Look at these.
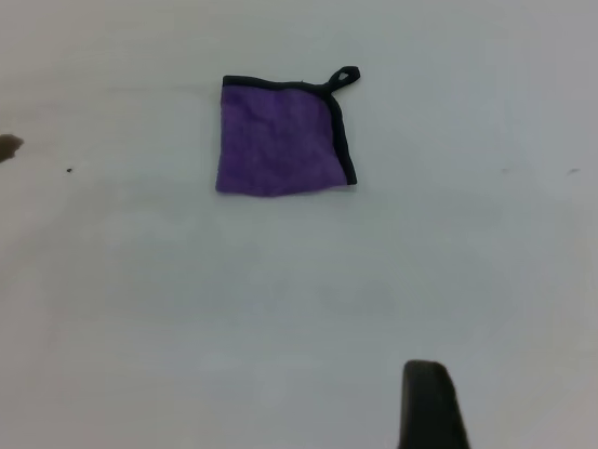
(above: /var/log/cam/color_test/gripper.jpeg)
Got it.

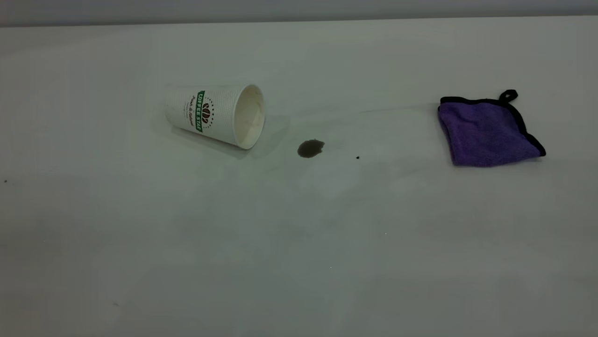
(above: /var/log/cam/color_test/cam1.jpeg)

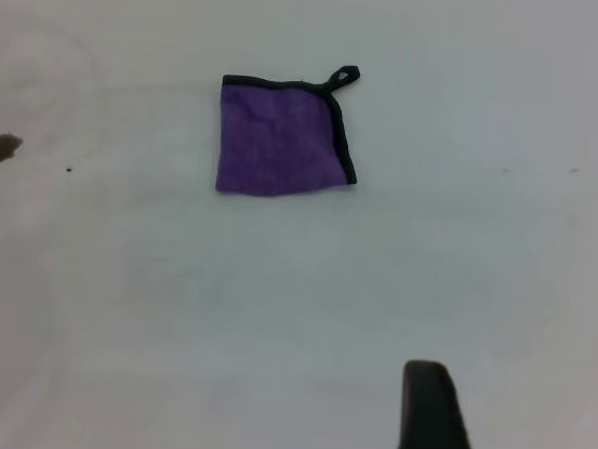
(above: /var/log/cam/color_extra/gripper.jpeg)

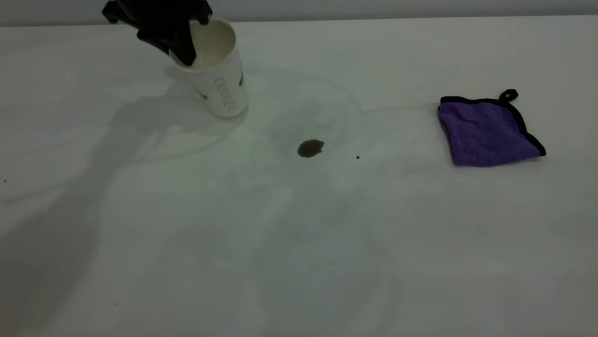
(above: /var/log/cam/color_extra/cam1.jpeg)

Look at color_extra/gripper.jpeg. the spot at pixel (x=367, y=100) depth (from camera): 0.60 m
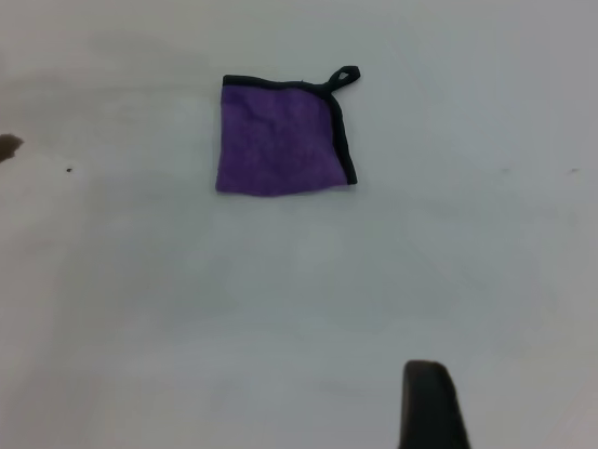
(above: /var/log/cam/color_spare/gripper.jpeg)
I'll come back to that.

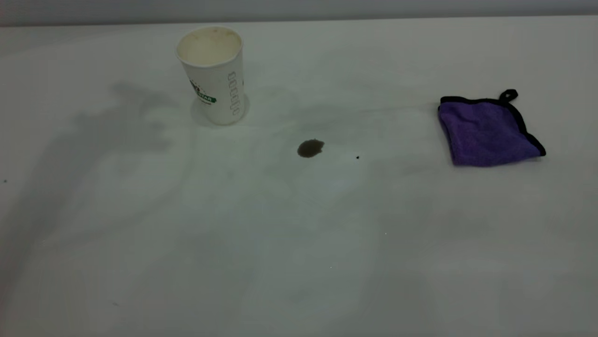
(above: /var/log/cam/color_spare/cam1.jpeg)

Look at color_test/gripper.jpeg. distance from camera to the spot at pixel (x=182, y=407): 0.47 m
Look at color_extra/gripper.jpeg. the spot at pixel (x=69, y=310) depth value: 0.50 m
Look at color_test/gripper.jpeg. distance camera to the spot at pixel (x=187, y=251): 0.53 m
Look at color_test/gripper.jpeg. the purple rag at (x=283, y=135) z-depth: 0.57 m
